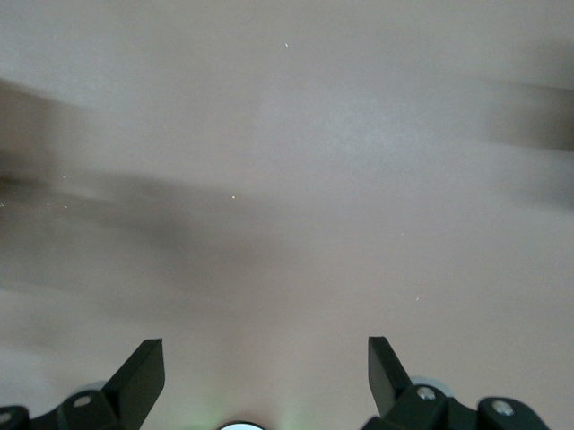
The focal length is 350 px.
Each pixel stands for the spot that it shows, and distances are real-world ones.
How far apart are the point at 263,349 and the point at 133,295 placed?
275mm

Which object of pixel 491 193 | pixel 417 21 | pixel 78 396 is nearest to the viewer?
pixel 78 396

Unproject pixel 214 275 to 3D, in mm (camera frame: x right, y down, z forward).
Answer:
(-141, 112, 657)

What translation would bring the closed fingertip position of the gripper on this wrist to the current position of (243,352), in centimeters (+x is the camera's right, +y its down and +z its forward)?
(-8.0, 20.9, 52.0)

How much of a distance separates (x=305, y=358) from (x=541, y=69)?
2.160 ft

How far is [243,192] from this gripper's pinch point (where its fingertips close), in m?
0.478

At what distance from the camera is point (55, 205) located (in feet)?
2.117

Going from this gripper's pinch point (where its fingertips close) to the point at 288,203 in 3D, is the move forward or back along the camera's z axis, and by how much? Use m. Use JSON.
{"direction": "forward", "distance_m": 0.462}

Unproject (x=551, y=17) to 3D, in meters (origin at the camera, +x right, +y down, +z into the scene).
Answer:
(0.419, -0.319, 0.552)

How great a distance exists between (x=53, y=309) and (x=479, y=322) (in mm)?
830

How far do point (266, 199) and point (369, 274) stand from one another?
0.236 m

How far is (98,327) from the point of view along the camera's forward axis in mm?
687

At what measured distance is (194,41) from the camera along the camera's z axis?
582mm

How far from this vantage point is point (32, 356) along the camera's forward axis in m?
0.706

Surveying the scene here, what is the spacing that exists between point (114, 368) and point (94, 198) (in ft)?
1.151

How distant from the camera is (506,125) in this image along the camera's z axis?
1.919 ft

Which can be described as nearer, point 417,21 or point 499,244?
point 417,21

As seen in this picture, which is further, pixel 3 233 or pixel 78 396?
pixel 3 233

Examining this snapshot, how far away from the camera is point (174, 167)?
62.3cm

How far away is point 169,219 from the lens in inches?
25.22

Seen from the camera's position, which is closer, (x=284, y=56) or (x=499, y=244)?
(x=284, y=56)

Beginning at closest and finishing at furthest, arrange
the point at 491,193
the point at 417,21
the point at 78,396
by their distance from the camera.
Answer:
the point at 78,396 → the point at 417,21 → the point at 491,193

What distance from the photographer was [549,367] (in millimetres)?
661

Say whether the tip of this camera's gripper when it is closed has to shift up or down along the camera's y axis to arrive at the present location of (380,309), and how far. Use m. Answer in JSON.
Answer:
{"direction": "down", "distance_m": 0.116}

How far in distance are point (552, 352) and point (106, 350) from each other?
2.867ft

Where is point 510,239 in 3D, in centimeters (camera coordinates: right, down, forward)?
(39.9, 4.2, 62.0)

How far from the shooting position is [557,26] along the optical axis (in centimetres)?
55.4
